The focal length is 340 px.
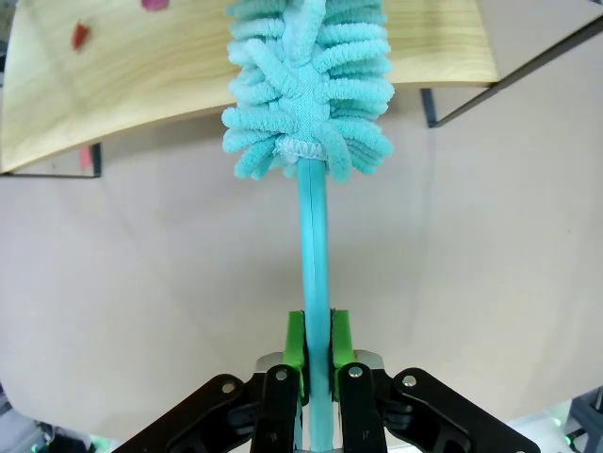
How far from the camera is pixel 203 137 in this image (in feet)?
1.169

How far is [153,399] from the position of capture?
1.307 feet

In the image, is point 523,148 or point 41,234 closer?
point 523,148

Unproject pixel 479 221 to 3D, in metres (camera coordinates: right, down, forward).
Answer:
(0.191, -0.012, 0.347)

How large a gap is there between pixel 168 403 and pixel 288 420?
0.404 m

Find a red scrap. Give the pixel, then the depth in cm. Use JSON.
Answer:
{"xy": [81, 36], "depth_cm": 19.1}

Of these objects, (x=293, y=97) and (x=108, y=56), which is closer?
(x=293, y=97)

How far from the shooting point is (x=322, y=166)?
12.5 centimetres

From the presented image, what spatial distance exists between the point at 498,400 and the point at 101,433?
60.3cm

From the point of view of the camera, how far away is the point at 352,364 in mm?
108

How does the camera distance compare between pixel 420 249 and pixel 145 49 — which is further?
pixel 420 249

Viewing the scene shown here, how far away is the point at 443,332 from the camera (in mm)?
363

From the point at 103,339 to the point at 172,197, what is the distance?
0.225 m

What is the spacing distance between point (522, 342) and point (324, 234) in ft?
1.244

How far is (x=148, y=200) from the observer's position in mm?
368

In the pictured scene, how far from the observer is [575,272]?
344 mm

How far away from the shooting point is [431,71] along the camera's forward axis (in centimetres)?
18.3

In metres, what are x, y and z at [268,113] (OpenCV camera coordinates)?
(-0.014, -0.043, 0.118)

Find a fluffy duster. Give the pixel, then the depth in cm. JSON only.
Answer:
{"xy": [311, 85], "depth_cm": 11.7}
